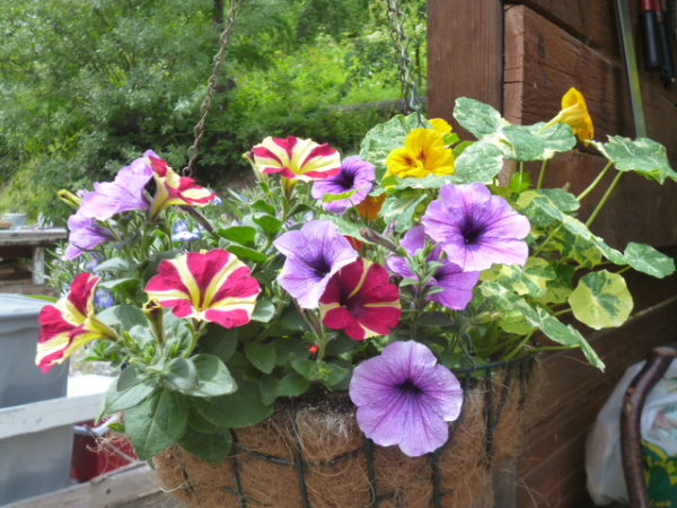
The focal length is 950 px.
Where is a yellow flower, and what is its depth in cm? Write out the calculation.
Position in the image: (421, 156)
Opposite edges: (386, 163), (450, 150)
Apparent size = sqrt((450 - 386)^2 + (163 - 150)^2) = 65 px
Physical size ≈ 4.6 cm
Depth = focal length * physical size / apparent size = 950 * 4.6 / 65 = 67.2 cm
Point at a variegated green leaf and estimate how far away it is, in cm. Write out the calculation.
Position in the image: (387, 139)
Opposite edges: (365, 159), (415, 114)
Apparent size = sqrt((415 - 365)^2 + (159 - 114)^2) = 67 px
Physical size ≈ 5.3 cm
Depth = focal length * physical size / apparent size = 950 * 5.3 / 67 = 75.1 cm
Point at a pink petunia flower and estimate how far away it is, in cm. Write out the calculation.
Position in the image: (207, 288)
Opposite edges: (150, 279), (256, 296)
Apparent size = sqrt((256 - 150)^2 + (296 - 279)^2) = 107 px
Physical size ≈ 6.4 cm
Depth = focal length * physical size / apparent size = 950 * 6.4 / 107 = 56.8 cm
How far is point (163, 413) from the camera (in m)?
0.578
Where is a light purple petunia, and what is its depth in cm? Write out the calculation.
Position in the image: (405, 399)
Opposite edges: (370, 358), (443, 443)
Apparent size = sqrt((443 - 370)^2 + (443 - 358)^2) = 112 px
Physical size ≈ 6.9 cm
Depth = focal length * physical size / apparent size = 950 * 6.9 / 112 = 58.5 cm
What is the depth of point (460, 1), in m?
0.955
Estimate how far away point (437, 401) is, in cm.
58.6
